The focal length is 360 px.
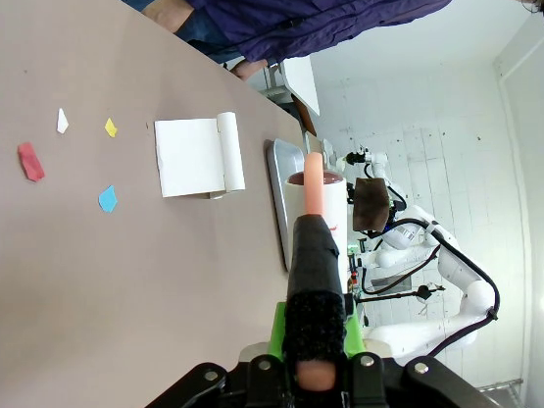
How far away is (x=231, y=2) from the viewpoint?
65.1cm

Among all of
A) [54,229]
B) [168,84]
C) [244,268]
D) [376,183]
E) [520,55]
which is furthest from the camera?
[520,55]

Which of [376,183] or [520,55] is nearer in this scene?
[376,183]

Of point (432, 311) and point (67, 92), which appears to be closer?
point (67, 92)

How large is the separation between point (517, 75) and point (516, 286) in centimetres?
243.9

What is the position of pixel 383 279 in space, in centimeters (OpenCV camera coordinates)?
(89.5, 60.3, 273.2)

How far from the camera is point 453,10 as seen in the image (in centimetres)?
273.9

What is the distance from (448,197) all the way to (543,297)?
5.375ft

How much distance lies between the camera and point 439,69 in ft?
12.730

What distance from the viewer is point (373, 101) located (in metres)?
4.178

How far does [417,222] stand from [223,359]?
94.1 cm

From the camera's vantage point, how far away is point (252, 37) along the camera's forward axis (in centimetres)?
73.9

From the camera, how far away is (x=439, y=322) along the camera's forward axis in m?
0.996

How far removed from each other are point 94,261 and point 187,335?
185mm

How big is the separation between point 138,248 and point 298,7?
1.834 feet

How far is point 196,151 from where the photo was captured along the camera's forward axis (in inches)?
18.61

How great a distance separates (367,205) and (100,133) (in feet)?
2.760

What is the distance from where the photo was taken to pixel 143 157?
1.396 feet

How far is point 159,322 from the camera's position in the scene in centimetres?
40.2

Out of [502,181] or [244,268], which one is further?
[502,181]

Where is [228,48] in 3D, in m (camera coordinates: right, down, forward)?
(-0.102, -0.360, 0.772)

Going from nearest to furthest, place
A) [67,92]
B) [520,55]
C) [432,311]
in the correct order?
1. [67,92]
2. [520,55]
3. [432,311]

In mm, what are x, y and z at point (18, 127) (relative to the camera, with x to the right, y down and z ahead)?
(-223, -67, 252)
